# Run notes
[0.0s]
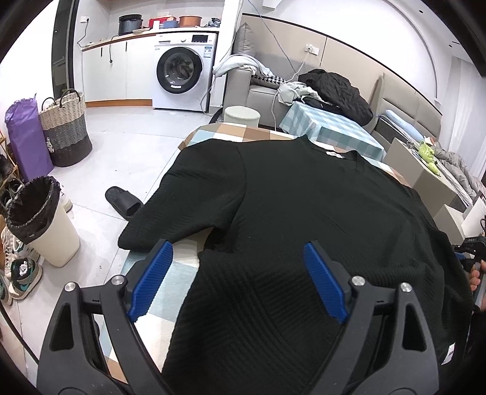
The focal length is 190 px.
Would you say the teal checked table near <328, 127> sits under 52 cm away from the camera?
No.
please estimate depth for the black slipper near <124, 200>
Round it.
The distance from the camera to the black slipper near <124, 200> is 87 cm.
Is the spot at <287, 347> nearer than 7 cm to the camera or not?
No.
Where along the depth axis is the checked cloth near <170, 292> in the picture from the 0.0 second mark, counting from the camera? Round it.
The distance between the camera and the checked cloth near <170, 292> in the picture from the 0.0 second mark comes out to 18 cm.
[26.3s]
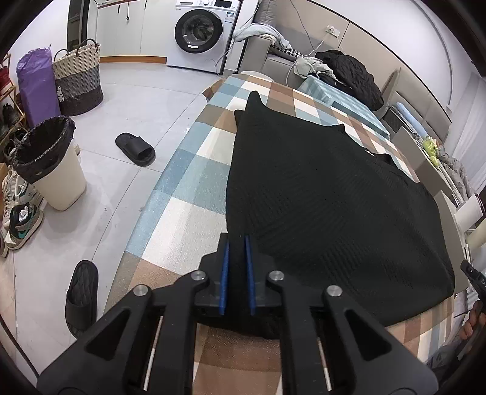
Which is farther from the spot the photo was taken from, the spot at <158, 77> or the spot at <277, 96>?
Of the spot at <158, 77> and the spot at <277, 96>, the one farther from the camera is the spot at <158, 77>.
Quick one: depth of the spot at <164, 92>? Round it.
Measured from the camera, the spot at <164, 92> is 140 cm away.
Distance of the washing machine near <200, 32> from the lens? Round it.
The washing machine near <200, 32> lies at roughly 152 cm from the camera.
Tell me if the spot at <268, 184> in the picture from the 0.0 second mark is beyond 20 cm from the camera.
Yes.
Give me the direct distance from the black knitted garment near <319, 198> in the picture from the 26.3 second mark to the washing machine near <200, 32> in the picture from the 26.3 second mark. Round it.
Straight-line distance, the black knitted garment near <319, 198> in the picture from the 26.3 second mark to the washing machine near <200, 32> in the picture from the 26.3 second mark: 228 cm.
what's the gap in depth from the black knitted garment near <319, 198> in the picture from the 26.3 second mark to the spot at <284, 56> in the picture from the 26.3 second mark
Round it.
Depth-wise, the spot at <284, 56> in the picture from the 26.3 second mark exceeds the black knitted garment near <319, 198> in the picture from the 26.3 second mark by 134 cm.
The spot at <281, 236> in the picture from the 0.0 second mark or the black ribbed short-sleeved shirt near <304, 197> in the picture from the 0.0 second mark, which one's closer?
Of the black ribbed short-sleeved shirt near <304, 197> in the picture from the 0.0 second mark and the spot at <281, 236> in the picture from the 0.0 second mark, the shallower in depth is the spot at <281, 236> in the picture from the 0.0 second mark.
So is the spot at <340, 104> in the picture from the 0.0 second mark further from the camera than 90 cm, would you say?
Yes.
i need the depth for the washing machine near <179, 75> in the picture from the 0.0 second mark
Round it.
The washing machine near <179, 75> in the picture from the 0.0 second mark sits 180 cm from the camera.
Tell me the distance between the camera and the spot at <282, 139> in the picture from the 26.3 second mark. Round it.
The distance between the lens and the spot at <282, 139> in the picture from the 26.3 second mark is 26 cm.
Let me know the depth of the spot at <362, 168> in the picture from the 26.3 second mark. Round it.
From where the picture was taken, the spot at <362, 168> in the picture from the 26.3 second mark is about 30 cm away.
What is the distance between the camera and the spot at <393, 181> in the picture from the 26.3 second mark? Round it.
The camera is separated from the spot at <393, 181> in the picture from the 26.3 second mark by 32 cm.
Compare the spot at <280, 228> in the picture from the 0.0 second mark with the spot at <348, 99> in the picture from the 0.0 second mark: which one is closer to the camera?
Comparing the spot at <280, 228> in the picture from the 0.0 second mark and the spot at <348, 99> in the picture from the 0.0 second mark, the smaller distance from the camera belongs to the spot at <280, 228> in the picture from the 0.0 second mark.
